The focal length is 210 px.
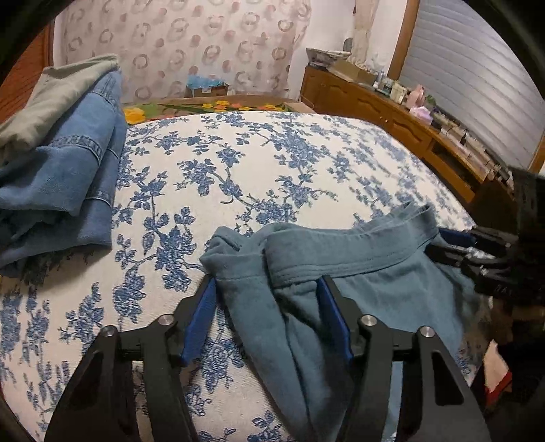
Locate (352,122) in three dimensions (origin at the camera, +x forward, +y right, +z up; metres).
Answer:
(0.360, 0.169, 0.214)

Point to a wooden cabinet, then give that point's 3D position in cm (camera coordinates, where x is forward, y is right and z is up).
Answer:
(391, 112), at (102.8, 79.9, 74.7)

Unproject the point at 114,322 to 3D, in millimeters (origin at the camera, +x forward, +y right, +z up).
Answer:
(90, -89, -55)

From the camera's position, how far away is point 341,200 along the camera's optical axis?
0.626 ft

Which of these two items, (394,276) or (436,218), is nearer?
(394,276)

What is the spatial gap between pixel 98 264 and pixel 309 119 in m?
0.347

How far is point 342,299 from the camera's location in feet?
0.290

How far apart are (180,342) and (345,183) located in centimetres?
20.8

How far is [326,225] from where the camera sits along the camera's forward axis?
6.56 inches

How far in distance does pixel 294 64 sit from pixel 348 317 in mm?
2173

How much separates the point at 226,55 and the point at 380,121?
1.339 metres

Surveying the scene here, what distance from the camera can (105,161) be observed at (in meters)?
0.133

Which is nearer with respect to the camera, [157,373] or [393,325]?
[157,373]

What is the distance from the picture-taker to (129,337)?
6.2cm

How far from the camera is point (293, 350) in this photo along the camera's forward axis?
92mm

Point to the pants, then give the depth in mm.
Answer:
[358,282], 121 mm

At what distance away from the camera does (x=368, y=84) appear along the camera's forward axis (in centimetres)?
124.0

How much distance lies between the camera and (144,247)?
0.413ft

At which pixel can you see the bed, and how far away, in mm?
(238, 177), 186 mm

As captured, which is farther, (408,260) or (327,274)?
(408,260)
